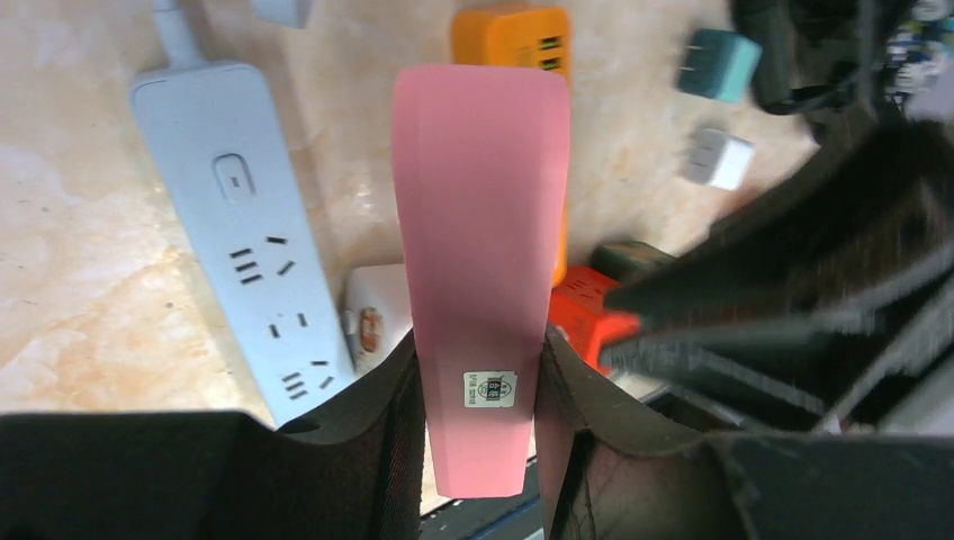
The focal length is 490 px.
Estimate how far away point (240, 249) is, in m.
0.19
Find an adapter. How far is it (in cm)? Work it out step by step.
Position in the image: (204, 107)
Opposite edges: (185, 227), (295, 179)
Size in pixels = sqrt((295 - 185)^2 + (227 - 179)^2) = 120 px
True size: about 4.3 cm
Depth = focal length * true size / size in pixels = 490 * 4.3 / 120 = 17.6 cm
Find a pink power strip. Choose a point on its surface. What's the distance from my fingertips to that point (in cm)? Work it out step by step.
Where the fingertips would meet: at (485, 333), depth: about 14.9 cm
Pink power strip: at (482, 115), depth: about 8.3 cm
Ahead = object depth - fingertip depth = 8.3 - 14.9 = -6.6 cm
Right of the fingertips: about -0.1 cm
Down from the fingertips: about -4.6 cm
Total distance = sqrt(ahead^2 + right^2 + down^2) = sqrt((-6.6)^2 + (-0.1)^2 + (-4.6)^2) = 8.0 cm
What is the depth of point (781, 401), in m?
0.17
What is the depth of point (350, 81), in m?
0.21
